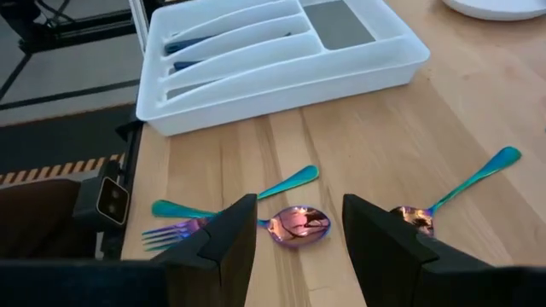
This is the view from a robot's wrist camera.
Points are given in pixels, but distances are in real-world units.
Question: Between the point at (165, 127) and the point at (219, 192), how far is it?
Answer: 0.119 m

Question: Between the point at (293, 156) and the point at (494, 31), how far is it?
Answer: 0.398 m

Question: Between the point at (429, 154) and the point at (227, 282), how far is it?
Answer: 0.320 m

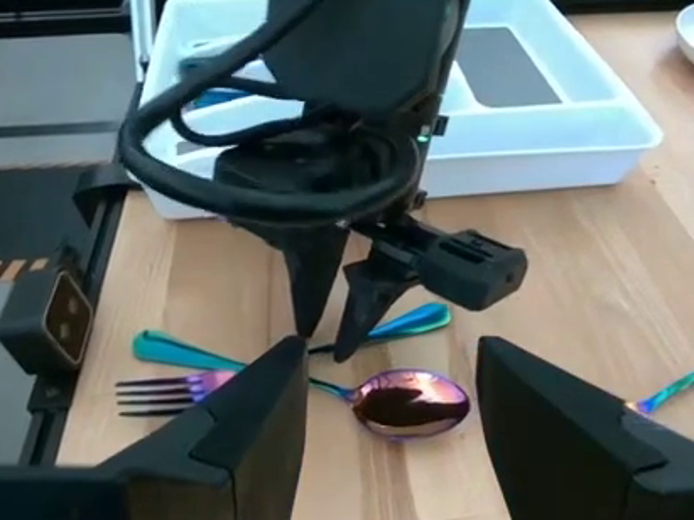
Question: Between the point at (493, 159) and the point at (666, 259), how far is it?
Answer: 0.138 m

Question: Between the point at (379, 485) and the point at (260, 419), how far is it?
Answer: 0.232 m

Question: Between the point at (53, 71) and the point at (453, 480), how far is it?
Answer: 2.449 m

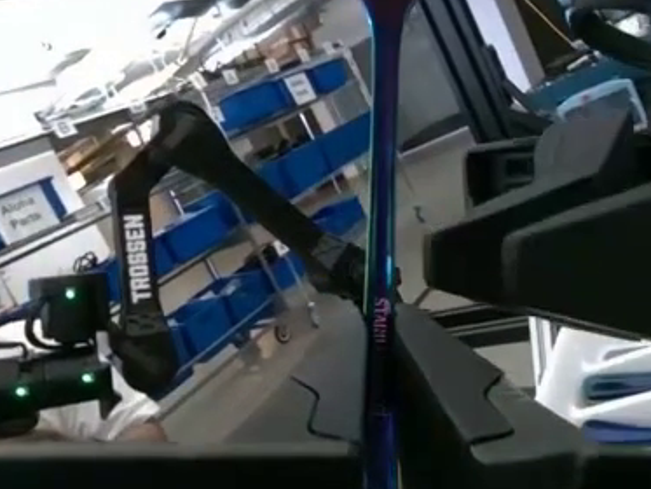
Question: Between the point at (267, 329) and the point at (245, 257), how far is it?
Answer: 0.515 m

Question: Between the point at (79, 55) and the point at (393, 70), how far is it?
Answer: 4.413 m

Question: Between the point at (454, 0) and the point at (35, 18), how far is it?
Answer: 4.044 m

